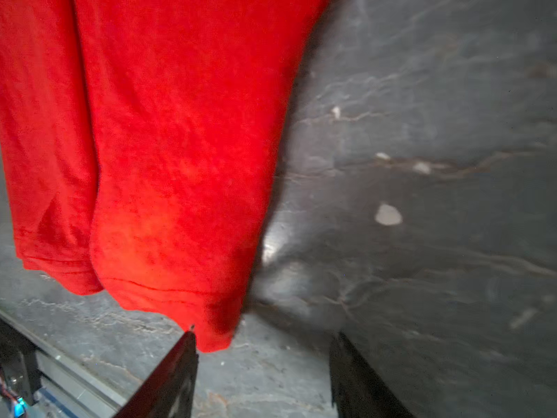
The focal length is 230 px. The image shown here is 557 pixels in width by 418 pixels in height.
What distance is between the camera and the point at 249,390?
0.404ft

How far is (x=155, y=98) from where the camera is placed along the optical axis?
0.319 ft

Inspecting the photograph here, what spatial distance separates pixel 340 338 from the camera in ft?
0.28

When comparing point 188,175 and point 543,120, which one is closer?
point 543,120

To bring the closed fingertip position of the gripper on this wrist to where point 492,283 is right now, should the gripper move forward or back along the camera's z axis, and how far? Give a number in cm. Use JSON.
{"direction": "back", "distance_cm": 1.9}

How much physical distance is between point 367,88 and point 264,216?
0.06m

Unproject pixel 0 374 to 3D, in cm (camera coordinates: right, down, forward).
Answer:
(-31.7, 17.7, 24.9)

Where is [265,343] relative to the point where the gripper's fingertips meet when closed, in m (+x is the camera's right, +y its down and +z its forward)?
(0.000, 0.011, 0.019)

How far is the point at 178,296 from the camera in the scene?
0.358 feet

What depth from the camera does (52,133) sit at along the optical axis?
0.13 meters

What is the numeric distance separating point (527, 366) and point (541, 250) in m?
0.04

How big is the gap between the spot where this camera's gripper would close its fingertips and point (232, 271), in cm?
3.0

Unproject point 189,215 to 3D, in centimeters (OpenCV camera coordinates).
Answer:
(-4.0, 0.3, 10.3)

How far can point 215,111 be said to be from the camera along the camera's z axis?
90mm

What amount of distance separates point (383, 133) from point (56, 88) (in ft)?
0.52

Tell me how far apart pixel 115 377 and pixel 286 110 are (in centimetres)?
22.2

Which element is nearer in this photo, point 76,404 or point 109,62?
point 109,62

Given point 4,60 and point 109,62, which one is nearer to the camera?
point 109,62

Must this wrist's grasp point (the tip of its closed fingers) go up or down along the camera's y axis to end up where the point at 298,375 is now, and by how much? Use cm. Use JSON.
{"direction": "down", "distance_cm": 2.2}

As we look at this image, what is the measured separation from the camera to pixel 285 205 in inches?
3.76

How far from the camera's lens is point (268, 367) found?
0.378 feet

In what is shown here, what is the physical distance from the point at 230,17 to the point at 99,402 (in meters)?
0.28

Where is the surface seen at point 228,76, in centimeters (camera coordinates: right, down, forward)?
(-1.9, -4.6, 8.5)

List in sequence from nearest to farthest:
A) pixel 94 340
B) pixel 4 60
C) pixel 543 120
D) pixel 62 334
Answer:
1. pixel 543 120
2. pixel 4 60
3. pixel 94 340
4. pixel 62 334

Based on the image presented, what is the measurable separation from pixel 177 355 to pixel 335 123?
91mm

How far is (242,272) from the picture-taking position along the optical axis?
10.3cm

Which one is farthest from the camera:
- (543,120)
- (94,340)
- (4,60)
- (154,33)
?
(94,340)
